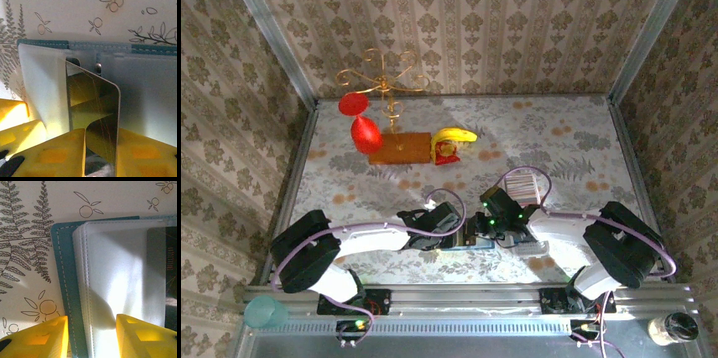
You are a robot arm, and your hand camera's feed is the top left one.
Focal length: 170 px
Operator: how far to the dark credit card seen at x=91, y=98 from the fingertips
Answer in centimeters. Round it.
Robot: 2
